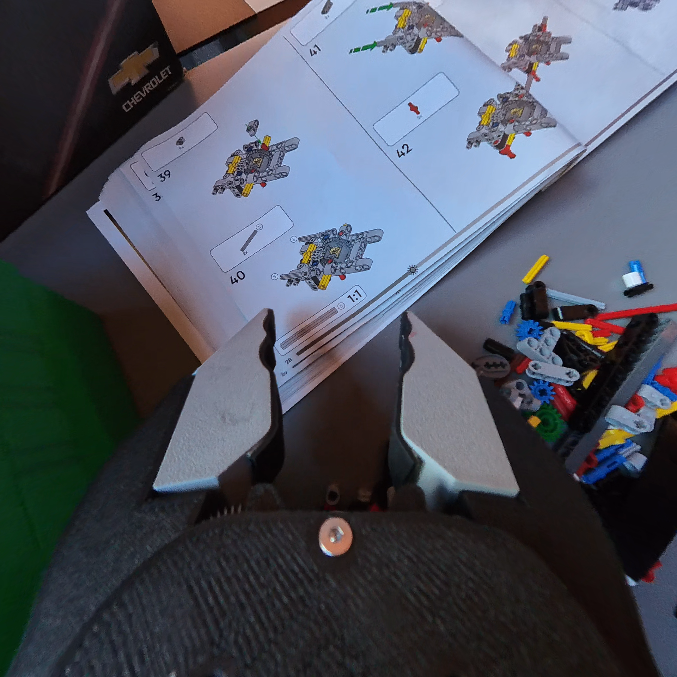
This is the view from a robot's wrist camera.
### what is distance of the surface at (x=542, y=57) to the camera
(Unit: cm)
21.7 cm

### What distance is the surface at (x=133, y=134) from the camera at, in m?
0.206 m

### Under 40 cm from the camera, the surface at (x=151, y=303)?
yes

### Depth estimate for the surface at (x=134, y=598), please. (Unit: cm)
4.3 cm

